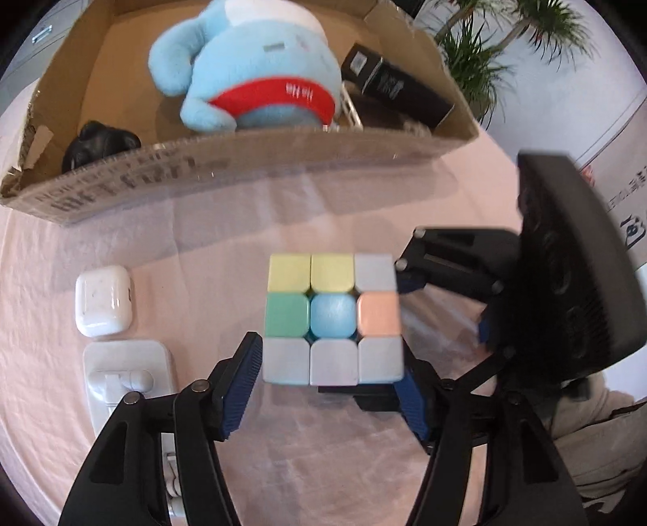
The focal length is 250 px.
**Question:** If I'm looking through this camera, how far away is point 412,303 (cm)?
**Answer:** 18.3

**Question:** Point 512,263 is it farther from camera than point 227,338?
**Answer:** nope

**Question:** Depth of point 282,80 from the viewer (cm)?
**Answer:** 11.4

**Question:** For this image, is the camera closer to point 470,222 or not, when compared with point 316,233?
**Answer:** nope

